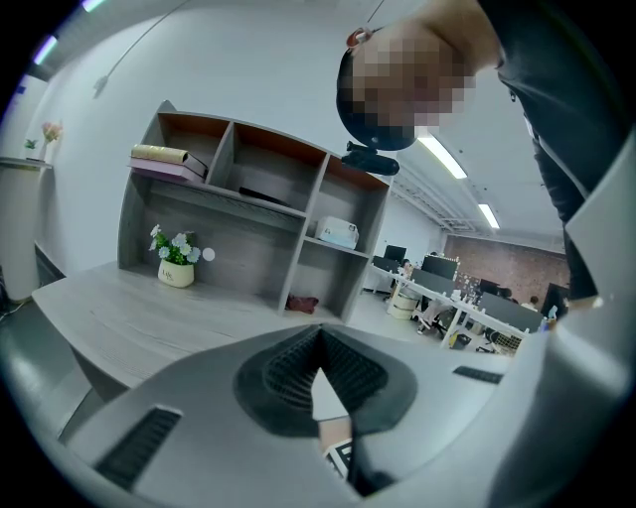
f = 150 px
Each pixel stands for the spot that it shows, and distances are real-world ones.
Euclidean distance the point at (424, 239) to the point at (197, 145): 5.08 m
estimated 3D distance, the point at (226, 237) to the point at (389, 233): 3.79 m
estimated depth of the point at (437, 194): 2.82 m
the point at (331, 305) to the point at (437, 194) dist: 3.80 m
depth at the point at (197, 145): 0.36 m
distance camera to the point at (424, 239): 3.98 m
farther of the point at (389, 233) and the point at (226, 237): The point at (389, 233)
